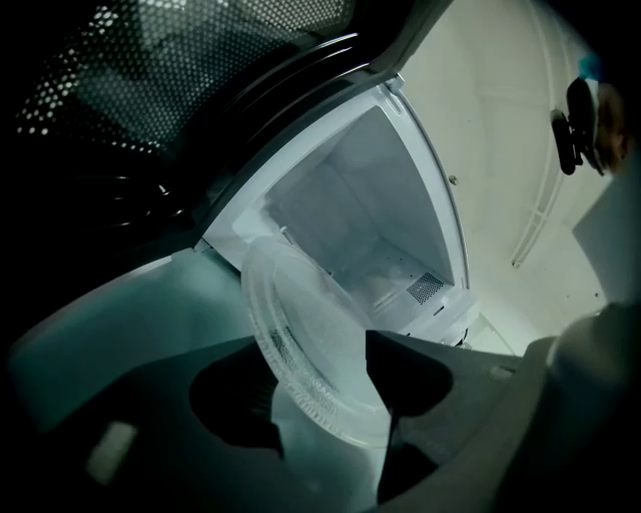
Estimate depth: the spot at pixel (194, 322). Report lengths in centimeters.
Close to 8.3 cm.
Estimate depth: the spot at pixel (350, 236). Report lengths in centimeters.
Close to 41.8 cm.
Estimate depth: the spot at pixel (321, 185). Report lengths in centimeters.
Close to 35.0 cm.
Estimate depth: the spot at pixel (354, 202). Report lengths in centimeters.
Close to 37.5 cm.
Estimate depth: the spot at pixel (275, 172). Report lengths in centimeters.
Close to 10.9 cm.
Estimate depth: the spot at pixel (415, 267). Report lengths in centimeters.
Close to 28.3 cm.
